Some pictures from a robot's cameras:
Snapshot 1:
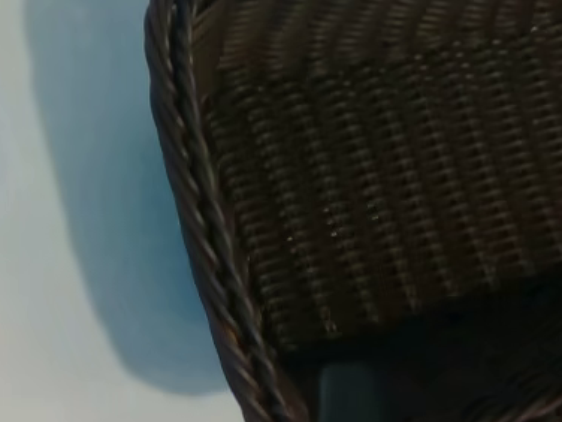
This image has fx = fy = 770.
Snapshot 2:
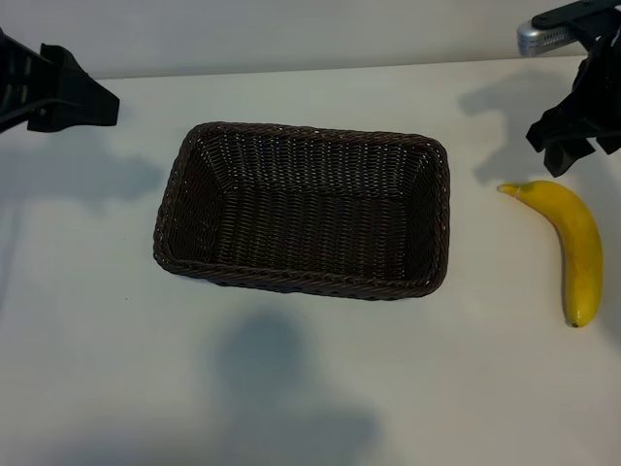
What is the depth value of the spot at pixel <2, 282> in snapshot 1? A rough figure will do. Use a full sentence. The camera sees the spot at pixel <2, 282> in snapshot 1 at a depth of 9 inches.
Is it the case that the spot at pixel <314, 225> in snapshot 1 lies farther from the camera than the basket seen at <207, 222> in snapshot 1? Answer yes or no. yes
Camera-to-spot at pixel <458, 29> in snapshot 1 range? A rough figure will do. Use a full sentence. As far as I can tell, the spot at pixel <458, 29> in snapshot 1 is 11 inches from the camera.
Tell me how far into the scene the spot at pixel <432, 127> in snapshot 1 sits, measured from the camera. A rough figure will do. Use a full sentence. From where the picture was taken, the spot at pixel <432, 127> in snapshot 1 is about 11 inches away.
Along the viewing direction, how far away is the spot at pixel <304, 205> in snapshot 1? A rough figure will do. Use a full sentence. Seen from the camera, the spot at pixel <304, 205> in snapshot 1 lies at a depth of 10 inches.
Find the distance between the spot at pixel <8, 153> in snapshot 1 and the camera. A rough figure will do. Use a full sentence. The spot at pixel <8, 153> in snapshot 1 is at a depth of 9 inches.
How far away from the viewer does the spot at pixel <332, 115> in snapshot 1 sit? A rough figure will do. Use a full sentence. The range from the camera to the spot at pixel <332, 115> in snapshot 1 is 11 inches.
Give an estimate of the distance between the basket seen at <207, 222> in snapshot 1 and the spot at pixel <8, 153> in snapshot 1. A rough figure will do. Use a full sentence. A string stretched from the basket seen at <207, 222> in snapshot 1 to the spot at pixel <8, 153> in snapshot 1 would measure 3 inches.
